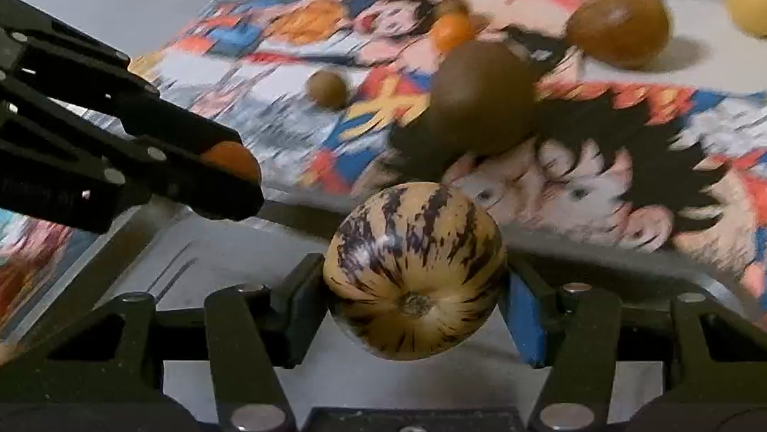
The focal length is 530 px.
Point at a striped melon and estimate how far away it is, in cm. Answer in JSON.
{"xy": [414, 272], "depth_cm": 12.3}
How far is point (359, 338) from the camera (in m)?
0.130
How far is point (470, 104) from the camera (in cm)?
26.2
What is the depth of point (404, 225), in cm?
12.5
